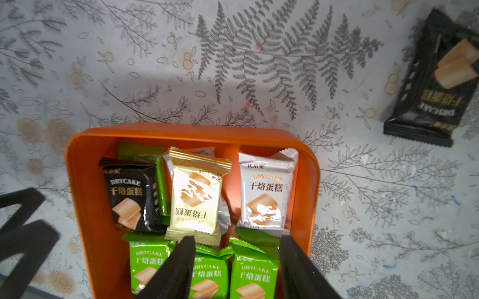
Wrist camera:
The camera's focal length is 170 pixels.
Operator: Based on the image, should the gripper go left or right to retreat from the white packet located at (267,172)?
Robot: Left
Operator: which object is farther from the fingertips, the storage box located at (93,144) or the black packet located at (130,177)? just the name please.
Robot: The storage box
